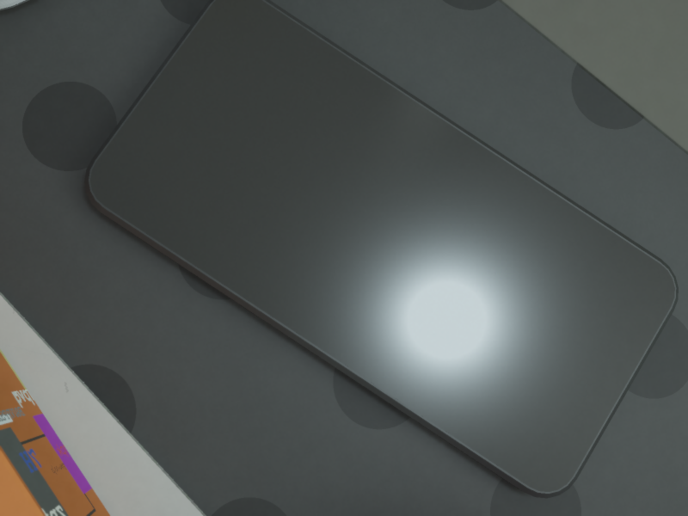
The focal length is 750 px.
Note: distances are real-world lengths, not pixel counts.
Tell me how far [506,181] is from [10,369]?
14.5cm

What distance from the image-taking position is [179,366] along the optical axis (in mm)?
209

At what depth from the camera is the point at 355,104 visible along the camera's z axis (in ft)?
0.701

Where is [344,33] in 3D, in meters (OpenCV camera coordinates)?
(0.000, -0.067, 0.225)

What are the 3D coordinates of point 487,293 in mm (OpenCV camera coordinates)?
(40, 10, 210)

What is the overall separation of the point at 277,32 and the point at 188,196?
54 millimetres

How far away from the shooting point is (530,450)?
0.206 m

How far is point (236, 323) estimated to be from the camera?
21.2 cm

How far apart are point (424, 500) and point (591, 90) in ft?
0.431

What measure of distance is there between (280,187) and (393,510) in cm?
9.5

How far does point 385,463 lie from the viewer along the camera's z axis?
0.210 metres

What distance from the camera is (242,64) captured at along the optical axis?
21.2 cm

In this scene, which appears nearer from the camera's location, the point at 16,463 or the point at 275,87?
the point at 16,463

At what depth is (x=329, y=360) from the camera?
0.205 metres

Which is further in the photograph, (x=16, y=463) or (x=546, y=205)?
(x=546, y=205)

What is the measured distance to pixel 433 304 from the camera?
20.8cm

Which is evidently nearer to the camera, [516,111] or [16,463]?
[16,463]
